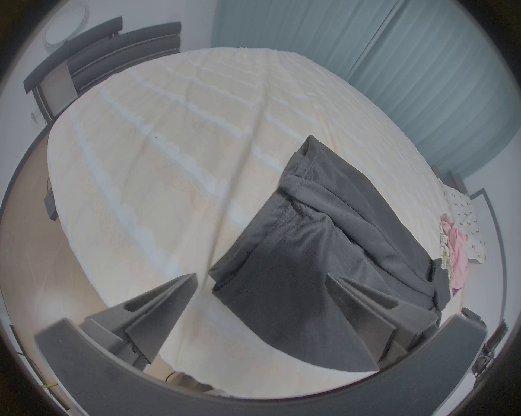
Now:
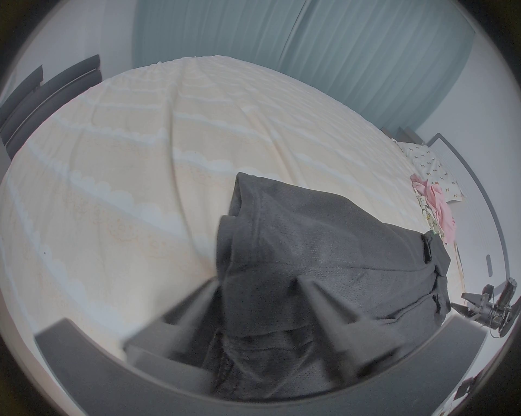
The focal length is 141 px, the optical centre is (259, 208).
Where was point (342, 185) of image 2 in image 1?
[371, 179]
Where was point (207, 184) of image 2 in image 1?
[287, 140]
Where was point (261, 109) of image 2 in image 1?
[326, 110]
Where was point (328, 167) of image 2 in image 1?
[364, 164]
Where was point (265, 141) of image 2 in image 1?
[325, 131]
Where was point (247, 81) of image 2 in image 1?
[319, 85]
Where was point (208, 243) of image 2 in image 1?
[283, 165]
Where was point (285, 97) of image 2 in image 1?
[347, 107]
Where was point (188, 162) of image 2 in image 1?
[277, 125]
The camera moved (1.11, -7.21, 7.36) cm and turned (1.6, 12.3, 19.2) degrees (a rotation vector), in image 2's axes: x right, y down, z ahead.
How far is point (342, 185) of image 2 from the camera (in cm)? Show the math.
Match in image 1: (371, 179)
Lens distortion: too large to triangulate
Estimated depth: about 18.4 cm
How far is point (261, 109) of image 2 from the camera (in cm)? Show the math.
Match in image 1: (326, 110)
Lens distortion: too large to triangulate
Estimated depth: about 23.1 cm
